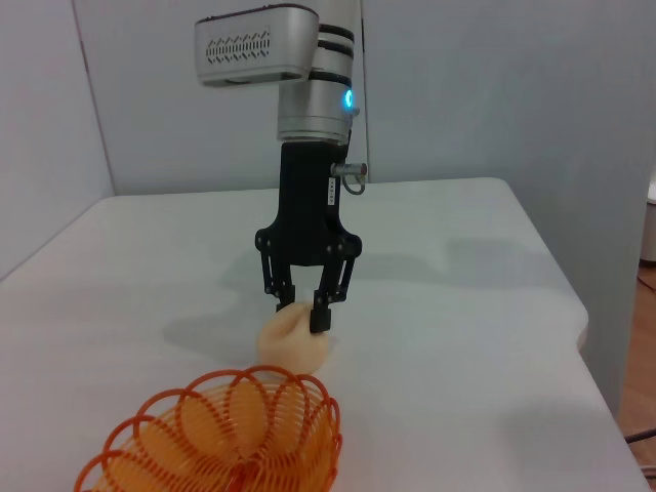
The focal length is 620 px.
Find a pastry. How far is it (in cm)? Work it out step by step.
Pixel: (291, 343)
Edges: (257, 339), (328, 339)
Size in the image = 328 − 257 = 71 px
True size ≈ 5.6 cm
Depth = focal length × true size / size in the image = 620 × 5.6 / 71 = 48.9 cm
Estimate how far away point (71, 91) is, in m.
0.812
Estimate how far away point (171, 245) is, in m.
0.735
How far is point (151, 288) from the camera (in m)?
0.636
